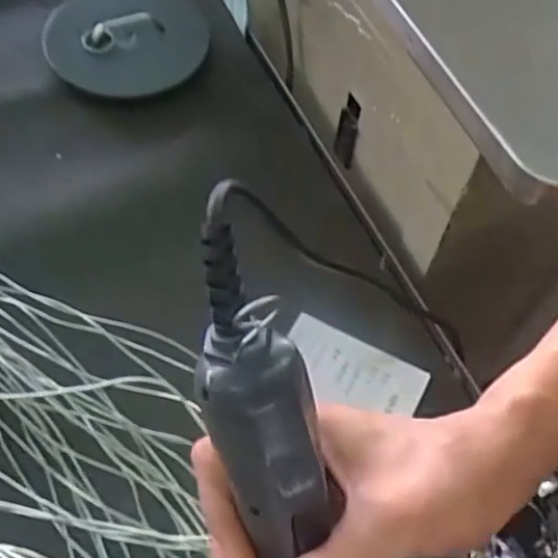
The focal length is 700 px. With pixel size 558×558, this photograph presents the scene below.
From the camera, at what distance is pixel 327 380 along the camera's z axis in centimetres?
51.3

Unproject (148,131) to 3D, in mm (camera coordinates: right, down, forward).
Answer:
(-113, -128, 606)

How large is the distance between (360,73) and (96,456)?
13.60 inches

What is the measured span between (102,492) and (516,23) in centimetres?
70.9

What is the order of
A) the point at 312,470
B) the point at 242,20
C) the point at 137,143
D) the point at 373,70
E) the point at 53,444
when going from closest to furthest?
1. the point at 312,470
2. the point at 53,444
3. the point at 373,70
4. the point at 137,143
5. the point at 242,20

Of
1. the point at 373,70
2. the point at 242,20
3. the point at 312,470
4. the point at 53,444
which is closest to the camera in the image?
the point at 312,470

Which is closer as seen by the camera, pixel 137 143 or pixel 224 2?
pixel 137 143

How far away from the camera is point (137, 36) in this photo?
2.095ft

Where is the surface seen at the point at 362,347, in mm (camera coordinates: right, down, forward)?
(61, 50, 517)

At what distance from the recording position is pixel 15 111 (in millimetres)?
595

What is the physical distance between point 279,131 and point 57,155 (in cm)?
18.8

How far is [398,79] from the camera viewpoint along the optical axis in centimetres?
49.8

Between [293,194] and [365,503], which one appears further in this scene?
[293,194]

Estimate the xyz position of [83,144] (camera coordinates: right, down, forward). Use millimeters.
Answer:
(-164, -113, 588)

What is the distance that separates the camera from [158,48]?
636mm

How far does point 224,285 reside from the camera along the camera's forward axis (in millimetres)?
213

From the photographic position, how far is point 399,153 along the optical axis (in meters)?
0.532

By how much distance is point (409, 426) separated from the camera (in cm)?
27.6

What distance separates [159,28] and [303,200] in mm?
213

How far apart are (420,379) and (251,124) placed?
0.264 m

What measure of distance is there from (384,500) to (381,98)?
362 millimetres

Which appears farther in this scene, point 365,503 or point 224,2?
point 224,2

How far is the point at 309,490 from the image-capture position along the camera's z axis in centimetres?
23.0
